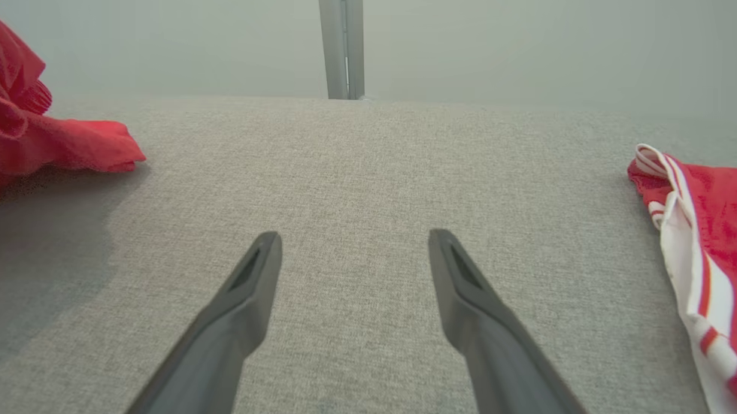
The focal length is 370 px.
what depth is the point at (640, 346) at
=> Roughly 164 millimetres from the viewpoint.
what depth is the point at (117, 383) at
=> Roughly 146 millimetres from the viewpoint.
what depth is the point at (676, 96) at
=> Roughly 559 millimetres from the viewpoint.
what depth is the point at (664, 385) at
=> Roughly 152 millimetres from the viewpoint.
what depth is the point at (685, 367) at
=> Roughly 157 millimetres from the viewpoint.
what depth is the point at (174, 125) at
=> Roughly 328 millimetres from the viewpoint.
